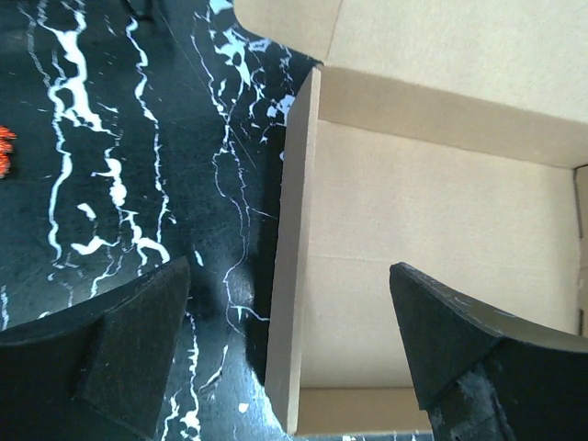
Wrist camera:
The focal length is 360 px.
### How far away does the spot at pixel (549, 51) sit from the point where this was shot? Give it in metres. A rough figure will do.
0.20

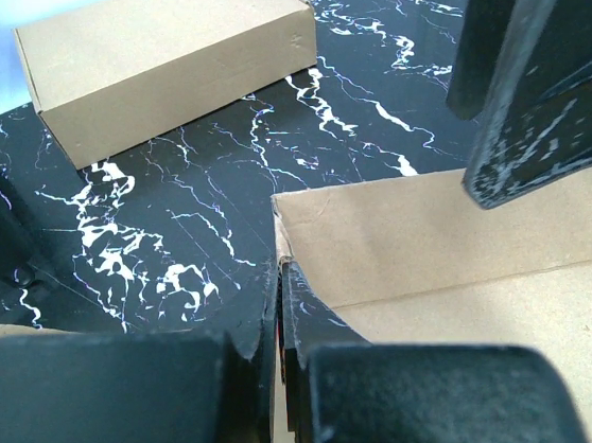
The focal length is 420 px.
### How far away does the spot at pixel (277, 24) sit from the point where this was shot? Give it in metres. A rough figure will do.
0.38

